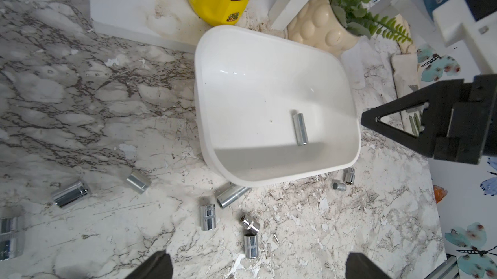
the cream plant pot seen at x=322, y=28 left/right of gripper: right
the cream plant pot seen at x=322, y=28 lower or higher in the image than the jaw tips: higher
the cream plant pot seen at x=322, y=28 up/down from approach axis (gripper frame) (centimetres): up by 11.5
